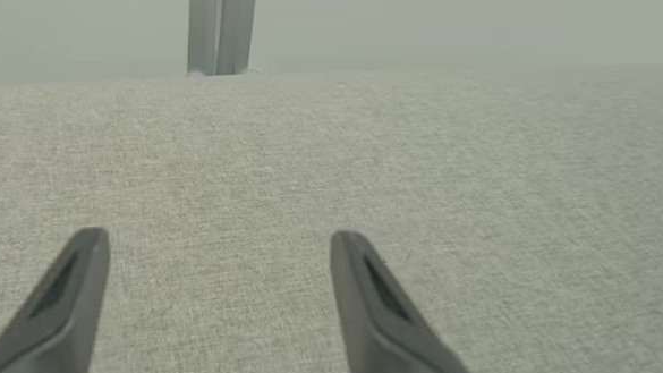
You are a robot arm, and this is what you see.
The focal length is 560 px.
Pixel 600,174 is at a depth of 30 centimeters.
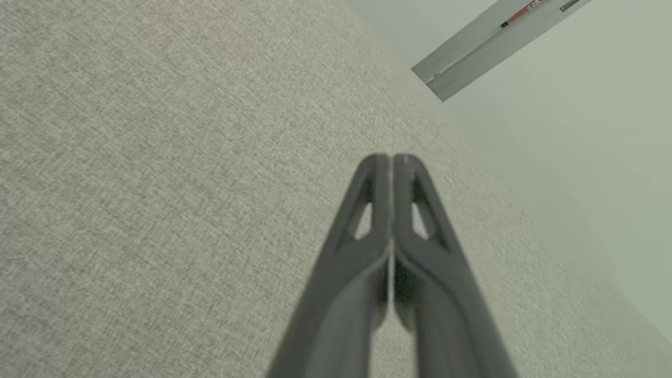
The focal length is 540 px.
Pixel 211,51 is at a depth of 27 centimeters.
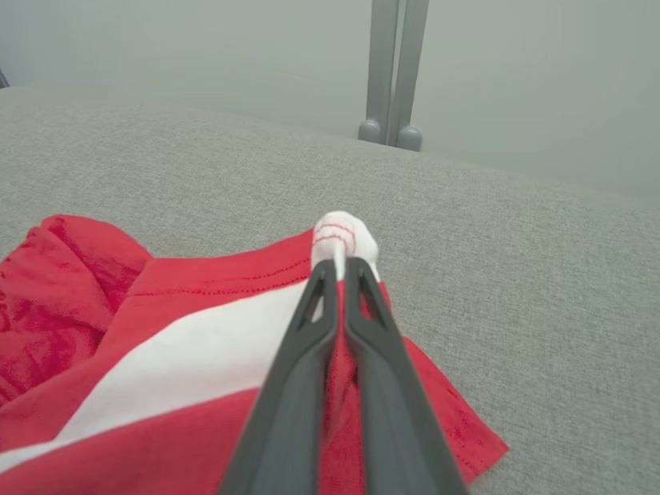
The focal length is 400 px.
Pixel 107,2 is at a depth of 70 centimeters.
